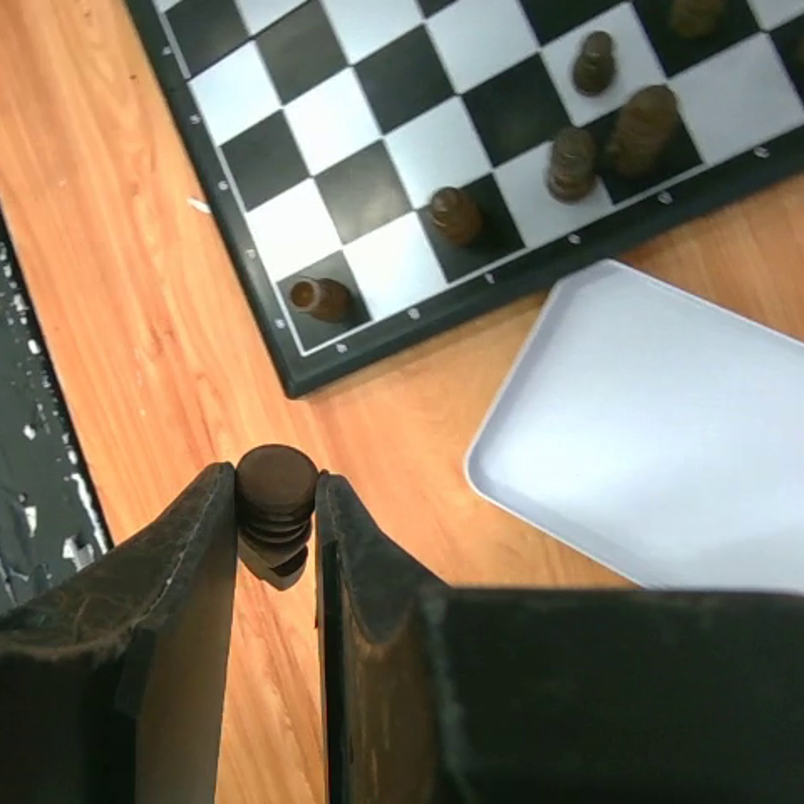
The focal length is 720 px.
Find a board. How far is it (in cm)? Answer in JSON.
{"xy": [354, 104], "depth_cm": 28.1}
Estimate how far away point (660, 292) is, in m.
0.260
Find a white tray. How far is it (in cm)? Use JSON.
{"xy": [717, 459], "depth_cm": 25.8}
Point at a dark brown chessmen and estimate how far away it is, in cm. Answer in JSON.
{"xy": [649, 118], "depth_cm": 20.3}
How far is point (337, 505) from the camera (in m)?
0.117
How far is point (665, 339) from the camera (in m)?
0.261
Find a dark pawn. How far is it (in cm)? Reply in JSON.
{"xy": [595, 66], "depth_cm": 23.4}
